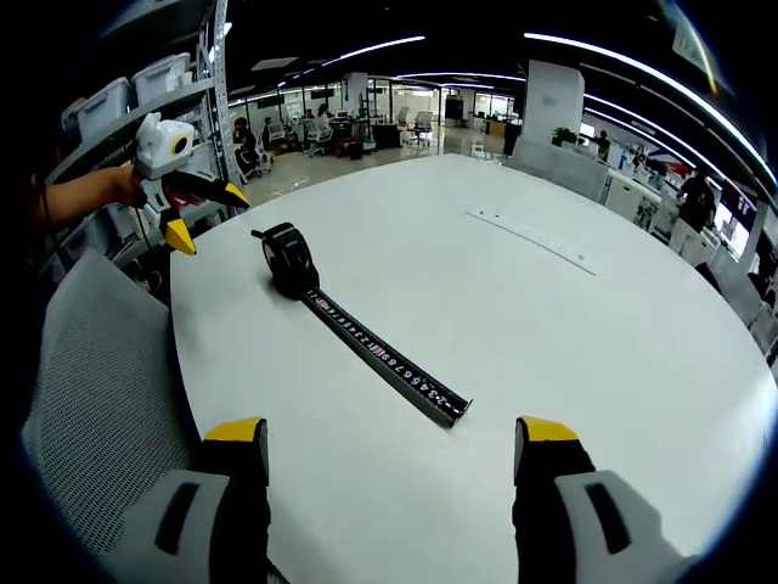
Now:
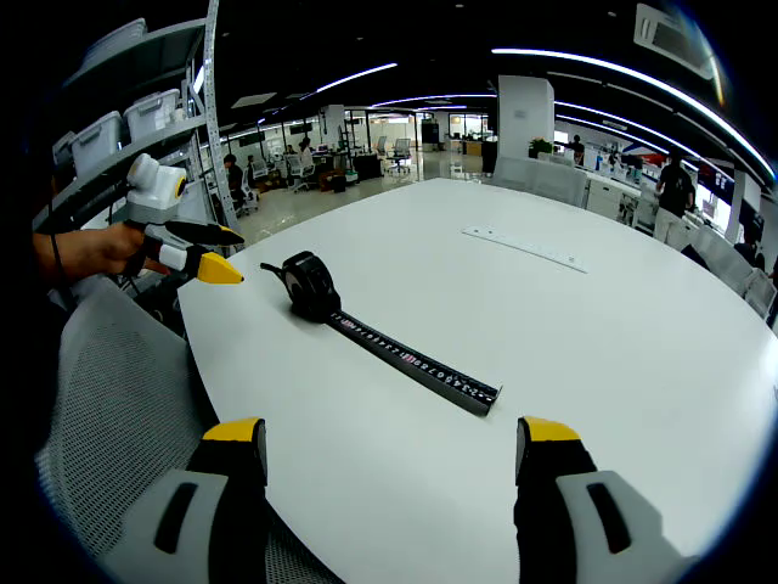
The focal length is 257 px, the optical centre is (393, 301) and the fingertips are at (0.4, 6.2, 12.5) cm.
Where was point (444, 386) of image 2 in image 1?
[409, 389]
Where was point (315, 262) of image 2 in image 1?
[293, 235]
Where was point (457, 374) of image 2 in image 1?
[426, 376]
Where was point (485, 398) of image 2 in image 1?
[452, 410]
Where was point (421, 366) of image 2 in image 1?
[388, 362]
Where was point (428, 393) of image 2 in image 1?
[393, 393]
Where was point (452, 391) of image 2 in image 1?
[417, 395]
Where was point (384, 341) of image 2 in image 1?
[355, 327]
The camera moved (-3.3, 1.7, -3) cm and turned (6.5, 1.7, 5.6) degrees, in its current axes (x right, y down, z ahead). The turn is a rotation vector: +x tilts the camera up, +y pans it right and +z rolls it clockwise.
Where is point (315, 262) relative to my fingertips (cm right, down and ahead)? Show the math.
Same point in image 1: (293, 235)
Lens distortion: too large to triangulate
Depth by eye ≈ 32.6 cm
Right of the camera ≈ -10.3 cm
Down from the camera ≈ -5.2 cm
From the fingertips = (right, down, depth) - fingertips = (-10.3, -5.2, 32.6) - (0.4, 6.2, 12.5) = (-10.7, -11.4, 20.1) cm
Between the fingers? no
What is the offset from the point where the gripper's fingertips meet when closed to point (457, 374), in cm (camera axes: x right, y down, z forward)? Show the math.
Same point in image 1: (426, 376)
Lens distortion: small
With the camera's turn undone = (426, 376) rotated by (-6.5, -1.7, -5.6) degrees = (428, 405)
Disparity in y = 405 - 374 = 31 px
Pixels from centre = 405 - 301 = 104 px
Depth = (focal length * move down - pixels from centre * move ahead) / disparity = (257 * 1.7 - 104 * (-3)) / 31 = (436.9 - (-312)) / 31 = 748.9 / 31 = 24.2 cm
Right of the camera ≈ 6.3 cm
Down from the camera ≈ 7.2 cm
From the fingertips = (right, down, depth) - fingertips = (6.3, 7.2, 24.2) - (0.4, 6.2, 12.5) = (5.9, 1.0, 11.7) cm
Between the fingers? no
